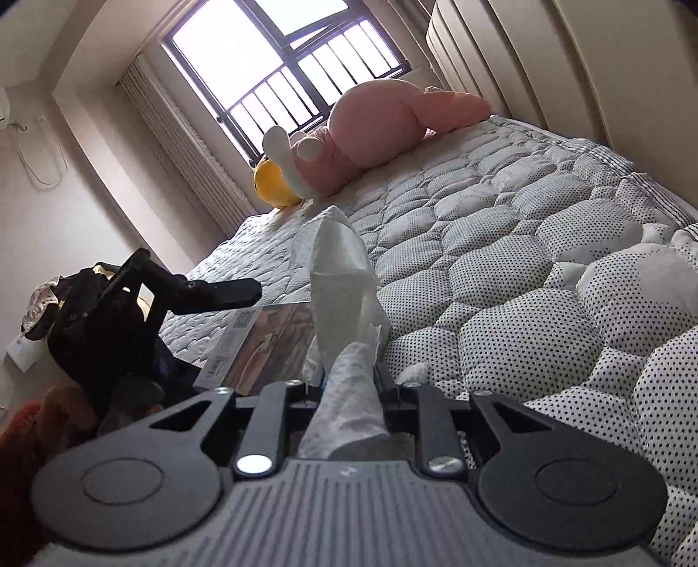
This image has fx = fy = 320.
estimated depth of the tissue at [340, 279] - 5.3 in.
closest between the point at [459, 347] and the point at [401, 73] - The point at [459, 347].
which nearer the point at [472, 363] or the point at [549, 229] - The point at [472, 363].
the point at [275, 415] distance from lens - 2.9 in.
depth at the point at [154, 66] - 71.5 in.
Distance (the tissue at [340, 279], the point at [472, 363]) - 3.2 in.
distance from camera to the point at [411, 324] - 8.3 in.
